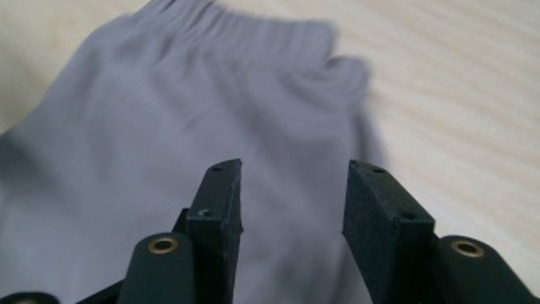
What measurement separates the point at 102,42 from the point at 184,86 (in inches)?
2.74

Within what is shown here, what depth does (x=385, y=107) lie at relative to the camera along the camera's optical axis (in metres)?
0.192

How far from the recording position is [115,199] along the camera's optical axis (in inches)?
6.64

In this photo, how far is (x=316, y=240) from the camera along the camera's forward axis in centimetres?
15.7

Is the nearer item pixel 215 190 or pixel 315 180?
pixel 215 190

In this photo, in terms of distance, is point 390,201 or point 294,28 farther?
point 294,28

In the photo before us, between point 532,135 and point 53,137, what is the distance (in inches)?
9.91

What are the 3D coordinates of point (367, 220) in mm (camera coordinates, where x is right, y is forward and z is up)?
(23, 85, -17)

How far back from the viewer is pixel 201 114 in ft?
0.635

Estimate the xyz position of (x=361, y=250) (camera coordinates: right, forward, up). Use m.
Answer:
(0.023, 0.089, -0.025)

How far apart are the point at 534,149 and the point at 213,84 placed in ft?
0.558

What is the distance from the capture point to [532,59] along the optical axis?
0.682ft

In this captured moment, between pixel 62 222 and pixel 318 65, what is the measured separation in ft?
0.524

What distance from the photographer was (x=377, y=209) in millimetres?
79

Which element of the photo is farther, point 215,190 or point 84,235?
point 84,235

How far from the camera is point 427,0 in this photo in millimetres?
236

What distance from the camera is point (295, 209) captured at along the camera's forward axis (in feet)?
0.539

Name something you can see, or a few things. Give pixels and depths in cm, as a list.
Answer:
- cloth (161, 129): 18.9 cm
